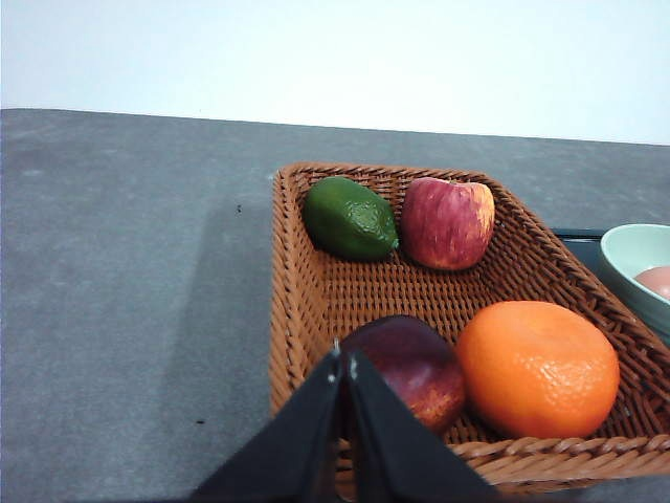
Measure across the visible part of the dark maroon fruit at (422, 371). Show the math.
Physical size ≈ 5.5 cm
Endpoints: (370, 323), (462, 408)
Size in pixels = √((462 − 370)² + (408 − 323)²) = 125 px
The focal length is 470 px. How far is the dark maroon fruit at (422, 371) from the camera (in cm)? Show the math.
Distance from the camera = focal length × physical size ÷ size in pixels = 470 × 5.5 ÷ 125 = 20.7 cm
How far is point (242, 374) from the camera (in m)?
0.28
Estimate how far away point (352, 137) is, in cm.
68.8
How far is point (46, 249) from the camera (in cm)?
36.7
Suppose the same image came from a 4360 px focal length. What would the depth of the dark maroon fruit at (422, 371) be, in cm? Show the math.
Distance from the camera = focal length × physical size ÷ size in pixels = 4360 × 5.5 ÷ 125 = 191.8 cm
